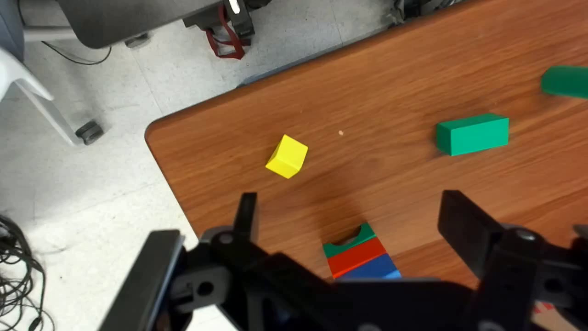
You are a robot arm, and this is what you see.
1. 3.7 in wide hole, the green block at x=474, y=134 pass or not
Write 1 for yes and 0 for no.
1
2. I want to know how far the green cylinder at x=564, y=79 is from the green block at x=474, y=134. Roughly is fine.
around 4 in
